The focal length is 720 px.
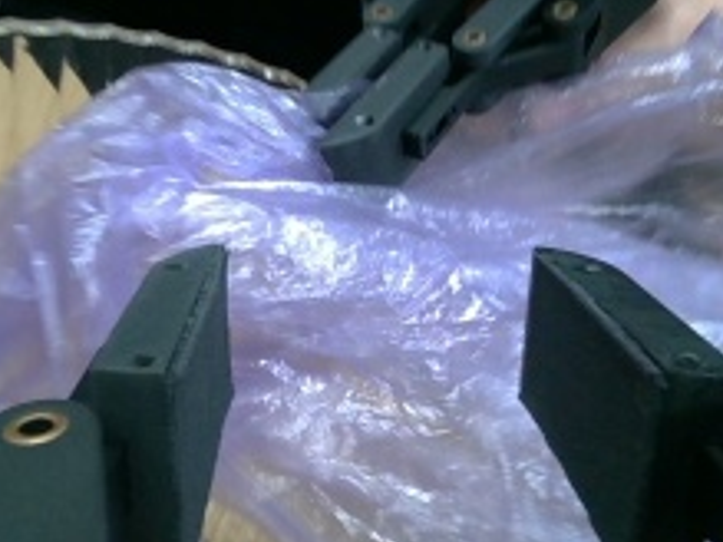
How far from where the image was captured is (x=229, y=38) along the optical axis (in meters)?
1.31

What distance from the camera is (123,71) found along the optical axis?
205 mm

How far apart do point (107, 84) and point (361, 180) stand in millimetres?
88

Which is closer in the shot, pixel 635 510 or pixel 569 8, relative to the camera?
pixel 635 510

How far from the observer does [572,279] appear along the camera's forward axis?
9.6 centimetres

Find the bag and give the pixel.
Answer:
(378, 279)

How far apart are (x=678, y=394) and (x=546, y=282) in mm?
31

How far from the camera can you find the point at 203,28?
1.32 meters

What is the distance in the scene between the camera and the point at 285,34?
126.6 cm

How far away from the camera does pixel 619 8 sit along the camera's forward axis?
203 millimetres

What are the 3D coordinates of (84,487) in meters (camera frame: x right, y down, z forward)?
(-0.023, 0.018, 0.059)

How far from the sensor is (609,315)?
86 millimetres

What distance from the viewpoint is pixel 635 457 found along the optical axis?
0.256 feet

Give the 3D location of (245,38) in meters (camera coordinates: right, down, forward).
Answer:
(-0.214, -0.427, 1.300)

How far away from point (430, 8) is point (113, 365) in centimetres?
16.4
